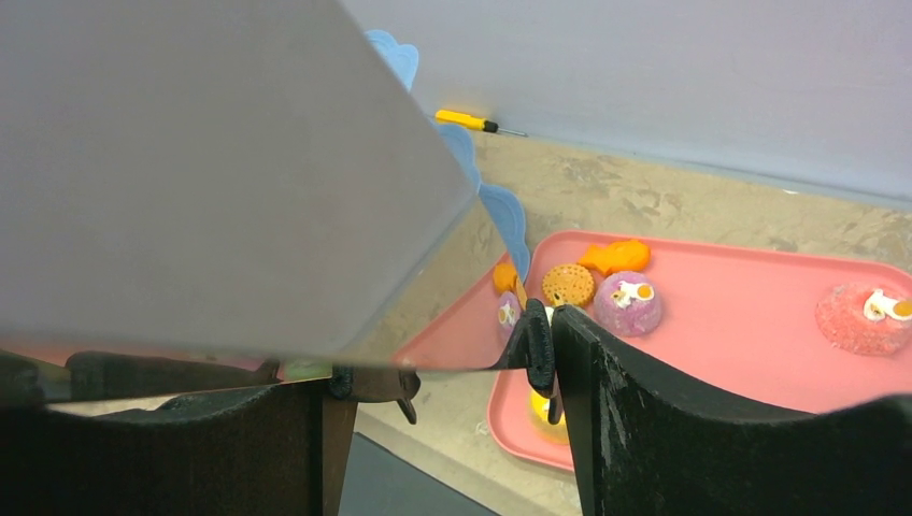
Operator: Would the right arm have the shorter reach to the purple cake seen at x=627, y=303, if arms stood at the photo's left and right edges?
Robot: Yes
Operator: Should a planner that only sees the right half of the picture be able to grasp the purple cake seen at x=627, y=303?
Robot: Yes
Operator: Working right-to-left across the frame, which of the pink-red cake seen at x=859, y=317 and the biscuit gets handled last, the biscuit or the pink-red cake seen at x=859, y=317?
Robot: The biscuit
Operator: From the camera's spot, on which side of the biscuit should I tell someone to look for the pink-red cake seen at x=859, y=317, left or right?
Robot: Right
